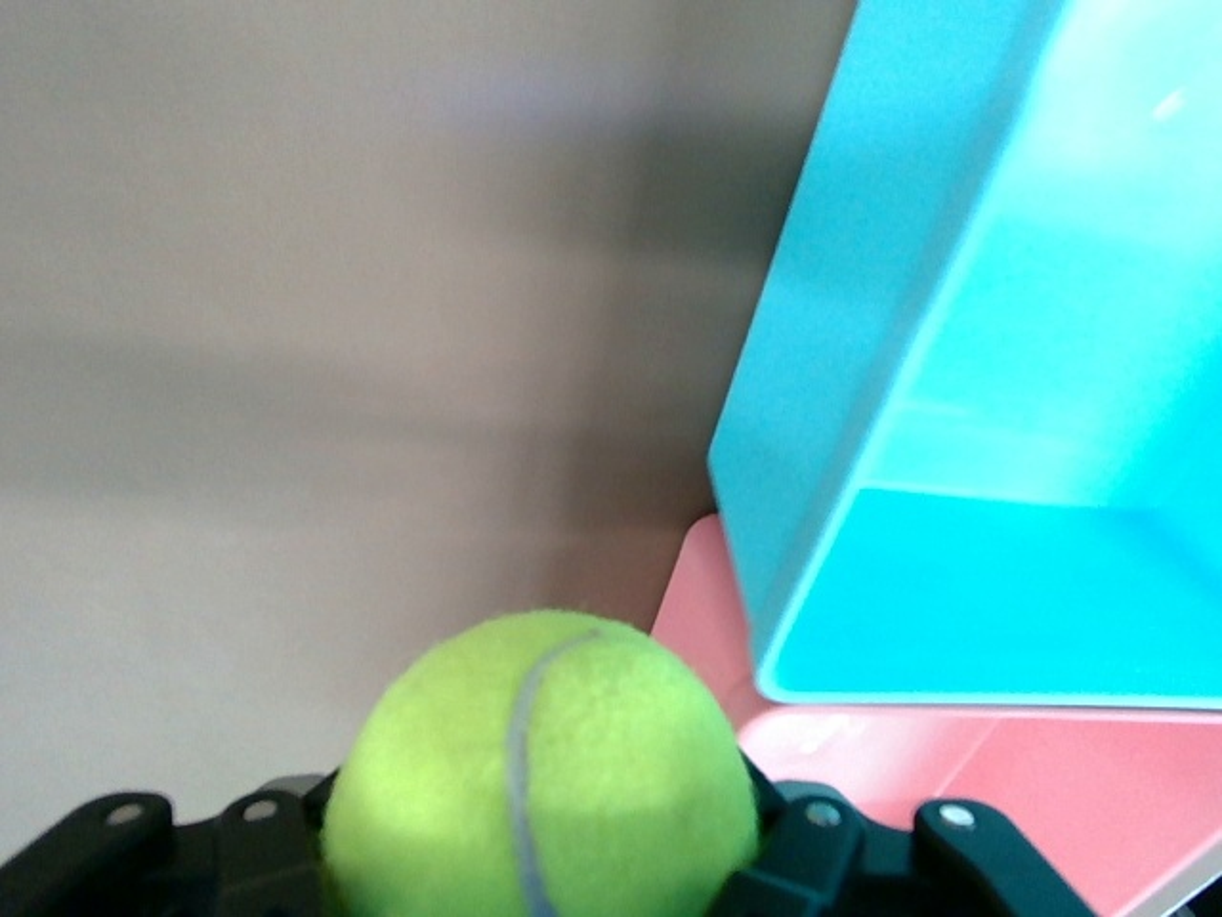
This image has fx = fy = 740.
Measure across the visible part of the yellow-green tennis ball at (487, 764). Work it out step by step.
Physical size ≈ 5.9 cm
Edges: (344, 764), (743, 764)
Size in the image = 743 - 344 = 399 px
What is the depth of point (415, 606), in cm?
29.8
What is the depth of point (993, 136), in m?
0.13
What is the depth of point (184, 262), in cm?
20.9
